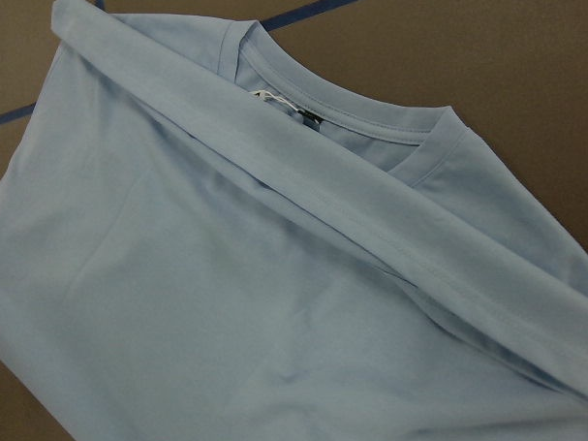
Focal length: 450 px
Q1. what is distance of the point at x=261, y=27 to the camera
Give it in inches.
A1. 13.1

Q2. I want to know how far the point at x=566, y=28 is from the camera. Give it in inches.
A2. 10.3

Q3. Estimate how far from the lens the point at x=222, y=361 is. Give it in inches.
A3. 12.7

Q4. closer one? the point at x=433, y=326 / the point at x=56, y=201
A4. point at x=433, y=326

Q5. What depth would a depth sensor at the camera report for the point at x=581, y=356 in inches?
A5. 9.5

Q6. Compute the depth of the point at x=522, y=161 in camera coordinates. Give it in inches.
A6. 10.5

